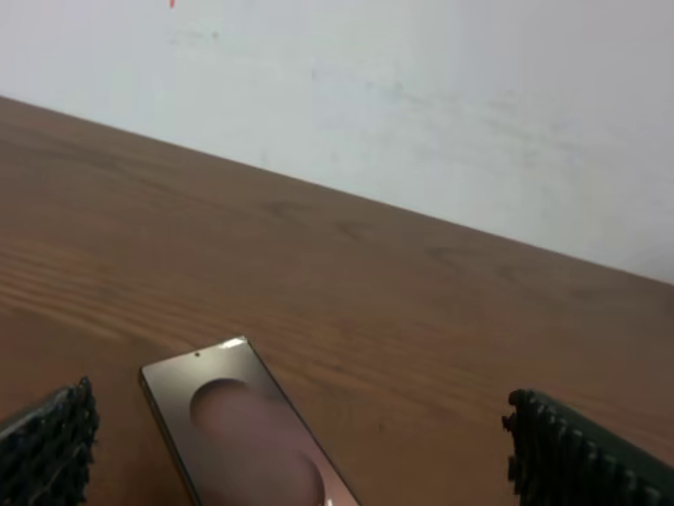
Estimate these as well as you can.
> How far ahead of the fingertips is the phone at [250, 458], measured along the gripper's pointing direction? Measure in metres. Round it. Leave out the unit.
0.11
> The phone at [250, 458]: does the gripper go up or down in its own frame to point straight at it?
down
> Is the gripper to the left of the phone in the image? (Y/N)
N.
